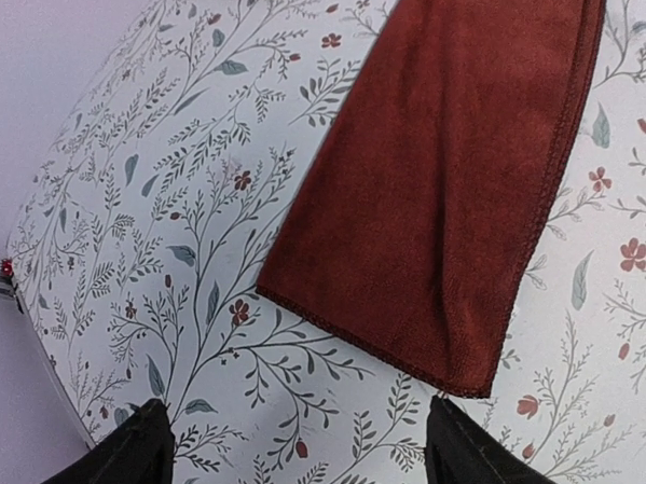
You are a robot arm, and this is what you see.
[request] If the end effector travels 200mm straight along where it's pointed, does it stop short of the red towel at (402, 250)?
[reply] No
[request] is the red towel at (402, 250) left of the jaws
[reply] No
